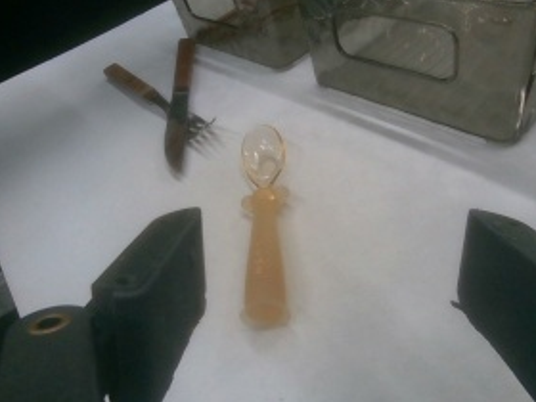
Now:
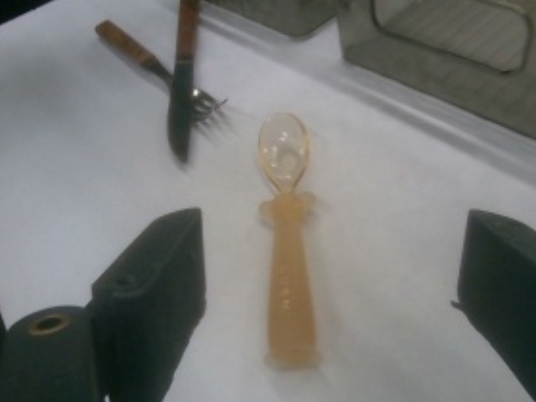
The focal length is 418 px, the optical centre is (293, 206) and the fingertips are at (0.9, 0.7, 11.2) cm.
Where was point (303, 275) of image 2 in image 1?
[277, 252]
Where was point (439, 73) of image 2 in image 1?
[397, 89]
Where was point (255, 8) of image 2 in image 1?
[242, 47]
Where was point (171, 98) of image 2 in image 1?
[168, 122]
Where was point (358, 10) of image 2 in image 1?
[326, 41]
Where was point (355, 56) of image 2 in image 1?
[327, 80]
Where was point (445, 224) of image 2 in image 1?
[402, 207]
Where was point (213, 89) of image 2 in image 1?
[205, 113]
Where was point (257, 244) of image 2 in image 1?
[239, 232]
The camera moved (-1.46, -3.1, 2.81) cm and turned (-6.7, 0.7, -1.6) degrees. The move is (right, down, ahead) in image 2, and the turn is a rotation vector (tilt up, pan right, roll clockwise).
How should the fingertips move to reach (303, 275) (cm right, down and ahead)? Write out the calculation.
Same point in image 1: (277, 252)
Lens distortion: small
Corrected for the turn = (277, 252) rotated by (6.7, -0.7, 1.6) degrees = (271, 202)
Parallax in y = 202 − 275 = -73 px
Pixels from centre = 202 − 206 = -4 px
Depth = (focal length × move down − pixels from centre × move ahead) / parallax = (418 × (-3.1) − (-4) × 2.81) / (-73) = (-1295.8 − (-11.24)) / (-73) = -1284.56 / (-73) = 17.6 cm
Right of the camera = (x − centre x) × depth / focal length = (303 − 293) × 17.6 / 418 = 0.4 cm
Down from the camera = (y − centre y) × depth / focal length = (275 − 206) × 17.6 / 418 = 2.9 cm
Offset = (right, down, depth) − fingertips = (0.4, 2.9, 17.6) − (0.9, 0.7, 11.2) = (-0.5, 2.2, 6.4) cm
Between the fingers? no
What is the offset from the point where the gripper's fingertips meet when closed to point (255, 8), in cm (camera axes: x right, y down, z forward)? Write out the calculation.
Same point in image 1: (242, 47)
Lens distortion: small
Corrected for the turn = (242, 47) rotated by (6.7, -0.7, 1.6) degrees = (239, -14)
Parallax in y = -14 − 8 = -22 px
Pixels from centre = -14 − 206 = -220 px
Depth = (focal length × move down − pixels from centre × move ahead) / parallax = (418 × (-3.1) − (-220) × 2.81) / (-22) = (-1295.8 − (-618.2)) / (-22) = -677.6 / (-22) = 30.8 cm
Right of the camera = (x − centre x) × depth / focal length = (255 − 293) × 30.8 / 418 = -2.8 cm
Down from the camera = (y − centre y) × depth / focal length = (8 − 206) × 30.8 / 418 = -14.6 cm
Offset = (right, down, depth) − fingertips = (-2.8, -14.6, 30.8) − (0.9, 0.7, 11.2) = (-3.7, -15.3, 19.6) cm
Between the fingers? no
